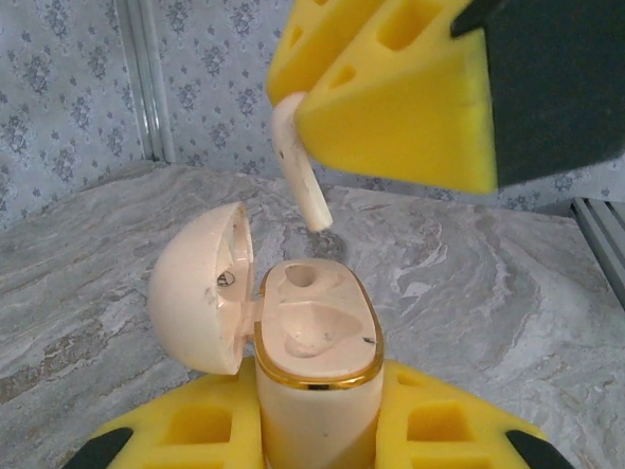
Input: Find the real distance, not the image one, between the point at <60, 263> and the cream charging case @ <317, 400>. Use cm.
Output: About 48.7 cm, straight-line.
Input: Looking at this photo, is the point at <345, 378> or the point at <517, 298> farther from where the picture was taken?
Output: That would be the point at <517, 298>.
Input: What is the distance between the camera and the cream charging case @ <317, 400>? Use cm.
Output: The camera is 6.1 cm from the cream charging case @ <317, 400>.
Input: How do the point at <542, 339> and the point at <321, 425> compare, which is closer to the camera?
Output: Closer: the point at <321, 425>
